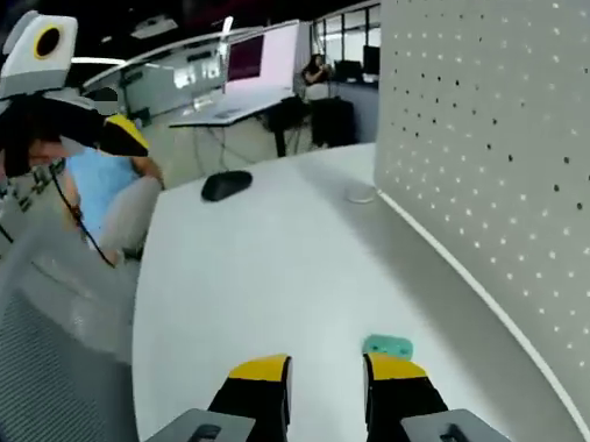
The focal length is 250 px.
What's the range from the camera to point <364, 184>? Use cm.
It's about 42.1 cm away.
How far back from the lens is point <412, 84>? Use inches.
Around 9.5 in.
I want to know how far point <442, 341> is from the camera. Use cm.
18.0 cm.
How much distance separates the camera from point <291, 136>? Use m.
Roughly 3.033 m.
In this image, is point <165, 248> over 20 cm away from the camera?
yep
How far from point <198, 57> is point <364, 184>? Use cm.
About 545.9 cm.
